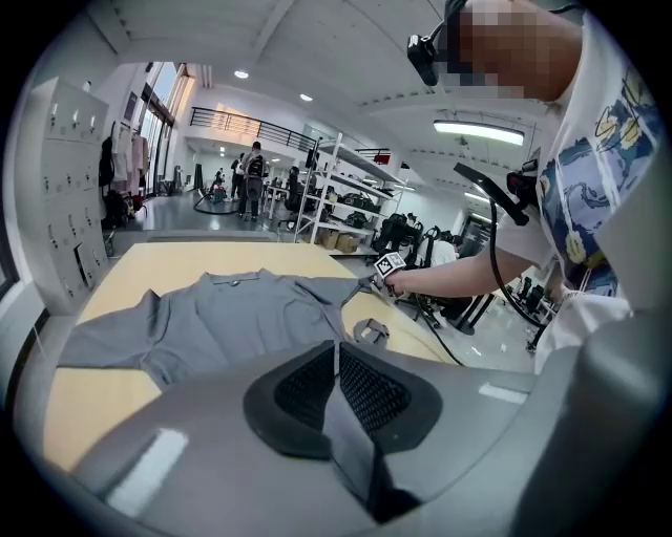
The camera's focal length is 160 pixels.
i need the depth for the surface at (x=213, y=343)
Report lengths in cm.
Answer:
25.5 cm
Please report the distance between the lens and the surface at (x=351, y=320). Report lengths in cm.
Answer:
46.5 cm
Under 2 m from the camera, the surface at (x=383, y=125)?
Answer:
no
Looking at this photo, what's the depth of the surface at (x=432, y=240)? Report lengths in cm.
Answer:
166.1 cm
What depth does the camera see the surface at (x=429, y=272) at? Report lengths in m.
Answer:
0.441 m
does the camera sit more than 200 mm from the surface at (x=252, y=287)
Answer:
yes
